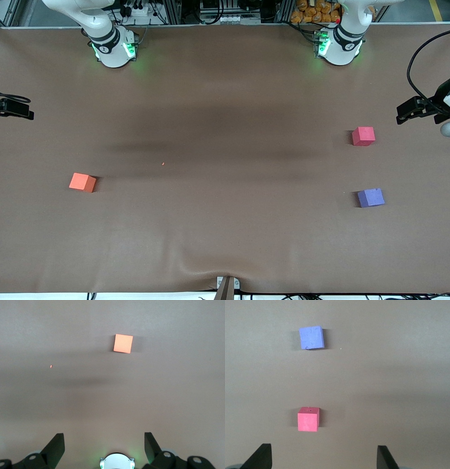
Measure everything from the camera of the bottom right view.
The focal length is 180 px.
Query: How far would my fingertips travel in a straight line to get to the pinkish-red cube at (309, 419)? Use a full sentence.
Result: The gap from the gripper tips to the pinkish-red cube at (309, 419) is around 397 millimeters.
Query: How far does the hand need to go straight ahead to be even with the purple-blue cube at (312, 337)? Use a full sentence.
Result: The approach-axis offset between the TCP and the purple-blue cube at (312, 337) is 355 millimeters.
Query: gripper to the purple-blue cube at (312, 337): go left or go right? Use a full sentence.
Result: The purple-blue cube at (312, 337) lies to the gripper's left.
